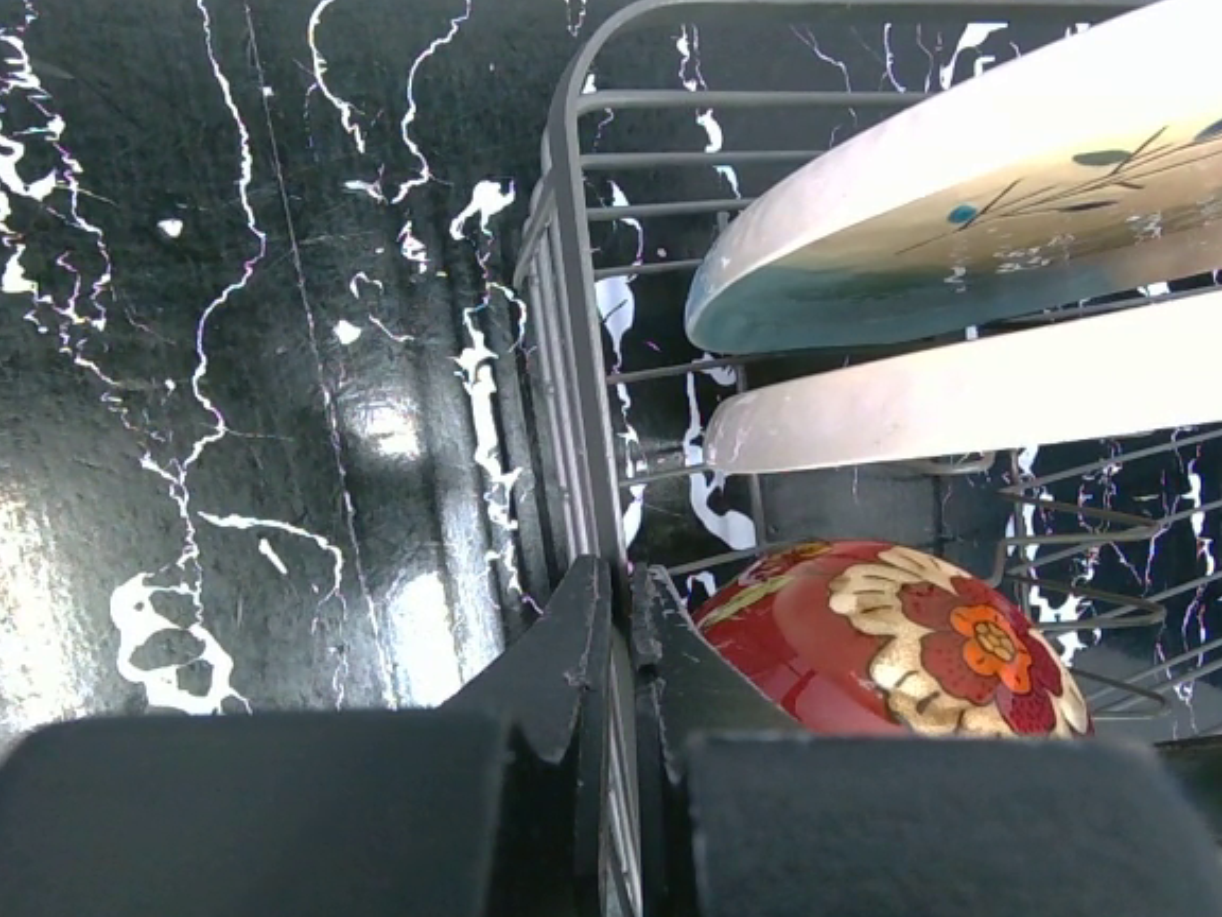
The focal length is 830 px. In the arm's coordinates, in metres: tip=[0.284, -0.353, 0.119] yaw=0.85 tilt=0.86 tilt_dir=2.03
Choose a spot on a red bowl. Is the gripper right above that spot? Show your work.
Red bowl: pixel (870, 637)
Where the gripper would land: (484, 511)
Offset right in the picture: about 0.056 m
Offset up in the picture: about -0.016 m
Picture right, in the arm's axes = (cos(yaw), sin(yaw)) = (cos(0.85), sin(0.85)) = (0.660, 0.751)
Picture up, in the arm's axes = (-sin(yaw), cos(yaw)) = (-0.751, 0.660)
Move = offset right * picture right + offset up * picture up = 0.056 * (0.660, 0.751) + (-0.016) * (-0.751, 0.660) = (0.049, 0.031) m
New position = tip + move = (0.284, -0.353) + (0.049, 0.031) = (0.333, -0.322) m
Distance to move = sqrt(0.049^2 + 0.031^2) = 0.058 m
Lined up (within 0.02 m)? 0.058 >= 0.02, so no
